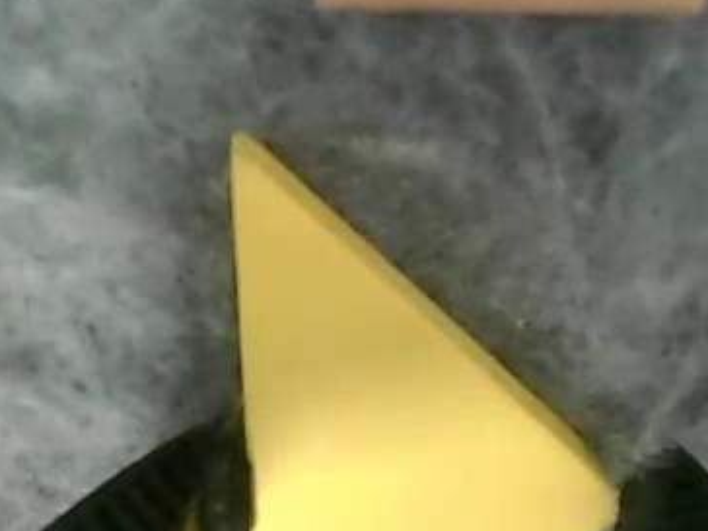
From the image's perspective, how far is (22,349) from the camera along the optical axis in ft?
0.35

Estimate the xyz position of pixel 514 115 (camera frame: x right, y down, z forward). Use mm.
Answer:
(17, -16, 96)

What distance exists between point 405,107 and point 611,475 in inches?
2.21

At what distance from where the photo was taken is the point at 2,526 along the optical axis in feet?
0.40

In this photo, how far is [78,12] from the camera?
0.09 meters

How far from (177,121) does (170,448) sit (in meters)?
0.04

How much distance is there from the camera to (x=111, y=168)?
9.8cm

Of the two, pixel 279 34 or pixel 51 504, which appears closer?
pixel 279 34

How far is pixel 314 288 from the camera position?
9.9cm

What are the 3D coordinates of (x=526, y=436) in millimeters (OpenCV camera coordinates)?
(21, 21, 108)

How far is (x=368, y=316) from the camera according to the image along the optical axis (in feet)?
0.33

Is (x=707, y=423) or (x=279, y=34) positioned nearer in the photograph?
(x=279, y=34)

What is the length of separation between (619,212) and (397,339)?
0.095 ft

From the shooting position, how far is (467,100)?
3.74 inches

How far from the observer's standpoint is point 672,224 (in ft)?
0.34

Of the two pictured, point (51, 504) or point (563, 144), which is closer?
point (563, 144)

